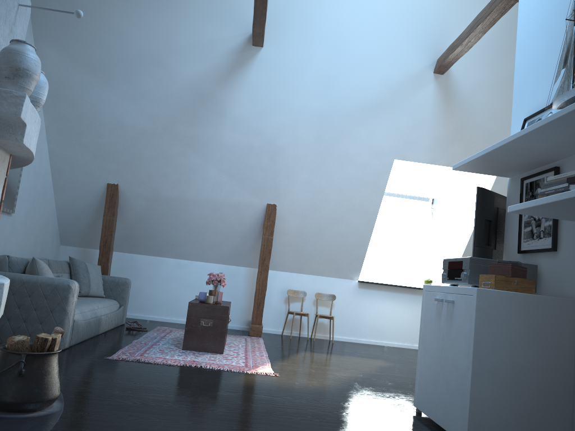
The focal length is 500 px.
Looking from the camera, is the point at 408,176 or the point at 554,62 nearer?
the point at 554,62

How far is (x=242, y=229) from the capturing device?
7291 mm

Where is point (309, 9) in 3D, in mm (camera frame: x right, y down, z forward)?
(250, -2323, 5607)

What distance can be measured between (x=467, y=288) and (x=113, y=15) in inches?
192

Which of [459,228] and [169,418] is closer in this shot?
[169,418]

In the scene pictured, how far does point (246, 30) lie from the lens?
5.74 meters

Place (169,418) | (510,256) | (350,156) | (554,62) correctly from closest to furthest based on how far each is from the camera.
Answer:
(169,418) < (554,62) < (510,256) < (350,156)

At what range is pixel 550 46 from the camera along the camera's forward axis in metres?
3.58

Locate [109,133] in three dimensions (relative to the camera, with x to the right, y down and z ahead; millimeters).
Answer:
(-2315, -1061, 6466)

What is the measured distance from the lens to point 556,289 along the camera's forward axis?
3.16m

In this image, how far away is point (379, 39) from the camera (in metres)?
5.78

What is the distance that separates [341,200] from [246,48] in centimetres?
244

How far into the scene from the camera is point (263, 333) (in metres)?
7.53

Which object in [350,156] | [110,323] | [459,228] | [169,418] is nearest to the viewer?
[169,418]

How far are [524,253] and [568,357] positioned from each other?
84 centimetres

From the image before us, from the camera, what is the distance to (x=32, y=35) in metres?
5.78

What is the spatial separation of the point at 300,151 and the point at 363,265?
2.46 meters

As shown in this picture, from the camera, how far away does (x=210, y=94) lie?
6163 mm

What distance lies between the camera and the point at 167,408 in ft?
9.71

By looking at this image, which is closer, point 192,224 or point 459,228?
point 192,224

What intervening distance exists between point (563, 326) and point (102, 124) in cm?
560

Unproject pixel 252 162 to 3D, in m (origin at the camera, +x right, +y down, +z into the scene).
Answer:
(-0.47, -0.71, 6.68)

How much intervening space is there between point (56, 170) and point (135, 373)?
13.2 feet
